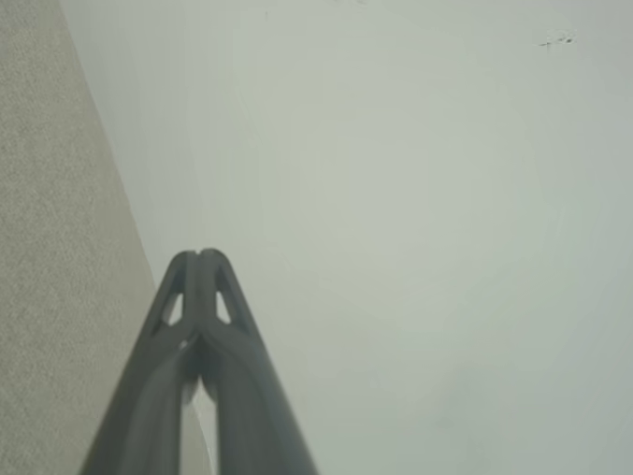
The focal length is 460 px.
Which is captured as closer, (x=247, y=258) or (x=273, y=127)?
(x=273, y=127)

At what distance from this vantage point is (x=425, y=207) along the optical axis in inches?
27.70

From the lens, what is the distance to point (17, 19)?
23.6 cm

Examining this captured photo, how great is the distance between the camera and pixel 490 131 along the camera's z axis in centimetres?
64.6

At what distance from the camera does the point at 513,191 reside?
2.298 ft

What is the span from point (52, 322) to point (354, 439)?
2.979 ft

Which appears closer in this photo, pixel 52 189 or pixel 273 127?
pixel 52 189

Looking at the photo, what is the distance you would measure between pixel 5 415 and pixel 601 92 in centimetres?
70.7

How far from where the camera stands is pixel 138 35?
0.519 metres

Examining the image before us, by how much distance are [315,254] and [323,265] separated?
26 millimetres

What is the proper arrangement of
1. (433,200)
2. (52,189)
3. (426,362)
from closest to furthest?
(52,189) → (433,200) → (426,362)

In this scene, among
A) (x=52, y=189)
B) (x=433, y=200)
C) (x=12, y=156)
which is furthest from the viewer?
(x=433, y=200)

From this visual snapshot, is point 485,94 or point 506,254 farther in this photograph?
point 506,254

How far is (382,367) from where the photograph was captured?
0.899m

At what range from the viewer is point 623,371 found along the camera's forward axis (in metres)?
0.911

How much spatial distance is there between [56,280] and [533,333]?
2.663 feet

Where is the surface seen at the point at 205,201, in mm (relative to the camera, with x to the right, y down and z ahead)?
(-162, -54, 659)

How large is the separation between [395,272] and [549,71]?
340 mm

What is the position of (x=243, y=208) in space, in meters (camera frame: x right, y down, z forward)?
(-0.107, -0.043, 0.674)

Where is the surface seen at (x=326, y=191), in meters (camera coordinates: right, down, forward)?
(0.013, -0.067, 0.673)

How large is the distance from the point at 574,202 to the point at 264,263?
17.59 inches

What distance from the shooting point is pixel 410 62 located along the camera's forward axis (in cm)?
58.2

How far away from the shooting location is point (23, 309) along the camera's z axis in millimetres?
216
